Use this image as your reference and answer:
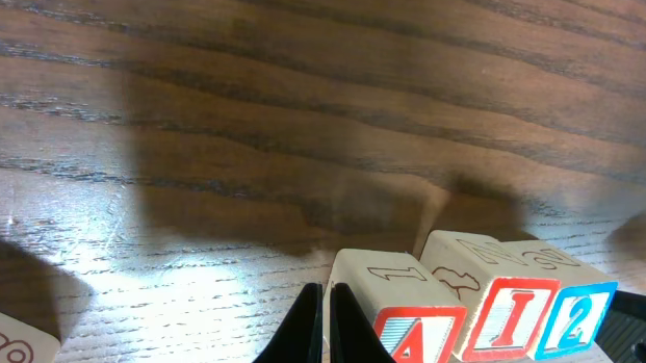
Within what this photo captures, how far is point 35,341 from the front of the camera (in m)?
0.085

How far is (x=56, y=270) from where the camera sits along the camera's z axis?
0.086 m

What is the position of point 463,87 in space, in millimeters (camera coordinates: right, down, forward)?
(44, -29, 106)

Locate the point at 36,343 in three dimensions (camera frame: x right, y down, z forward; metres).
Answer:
(-0.073, 0.041, 0.085)

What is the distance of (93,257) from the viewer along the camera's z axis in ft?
0.286

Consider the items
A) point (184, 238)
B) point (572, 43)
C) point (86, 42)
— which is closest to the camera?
point (86, 42)

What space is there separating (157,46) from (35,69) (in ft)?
0.082

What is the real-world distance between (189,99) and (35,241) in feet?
0.168

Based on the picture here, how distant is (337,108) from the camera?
0.312ft

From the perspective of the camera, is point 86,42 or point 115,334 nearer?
point 86,42

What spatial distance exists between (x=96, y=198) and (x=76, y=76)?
29 mm

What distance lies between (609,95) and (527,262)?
2.94 inches

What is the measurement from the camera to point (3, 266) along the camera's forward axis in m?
0.082

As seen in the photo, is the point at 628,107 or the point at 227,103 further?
the point at 628,107

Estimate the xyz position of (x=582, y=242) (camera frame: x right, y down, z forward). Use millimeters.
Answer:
(117, 28, 151)

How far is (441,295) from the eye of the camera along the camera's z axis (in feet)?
0.310

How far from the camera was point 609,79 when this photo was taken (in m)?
0.124

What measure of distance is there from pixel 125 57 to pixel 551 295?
135 millimetres

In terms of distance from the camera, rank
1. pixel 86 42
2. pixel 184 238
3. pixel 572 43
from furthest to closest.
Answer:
pixel 572 43 > pixel 184 238 > pixel 86 42

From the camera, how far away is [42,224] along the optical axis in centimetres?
8.1

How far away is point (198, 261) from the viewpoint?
97mm

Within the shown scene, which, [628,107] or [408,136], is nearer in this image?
[408,136]
